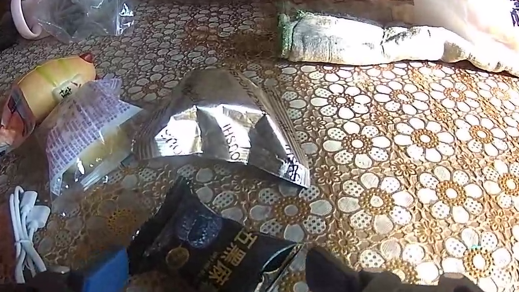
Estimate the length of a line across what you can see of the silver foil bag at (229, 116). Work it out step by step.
True span ≈ 5.4 cm
Endpoints: (222, 160), (237, 72)
Span in pixels = √((237 − 222)² + (160 − 72)²) = 89 px
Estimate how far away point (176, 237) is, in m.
0.157
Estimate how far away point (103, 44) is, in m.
0.385
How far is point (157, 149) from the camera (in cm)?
18.6
